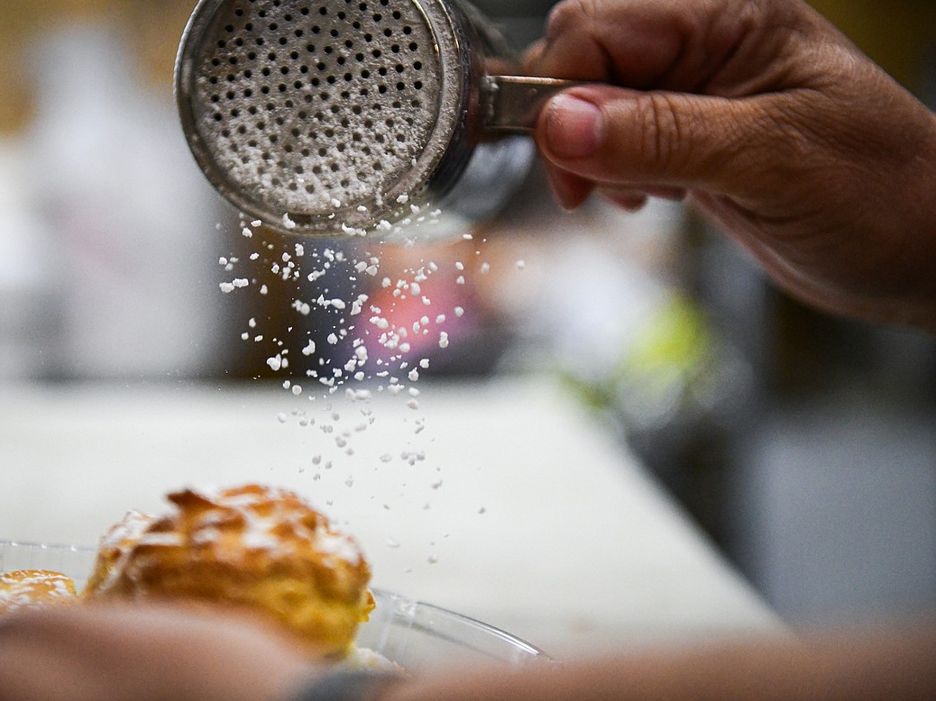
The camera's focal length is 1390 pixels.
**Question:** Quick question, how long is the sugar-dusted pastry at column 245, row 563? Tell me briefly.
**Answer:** My estimate is 75 millimetres.

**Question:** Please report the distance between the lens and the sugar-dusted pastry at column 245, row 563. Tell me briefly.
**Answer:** Close to 384 millimetres.

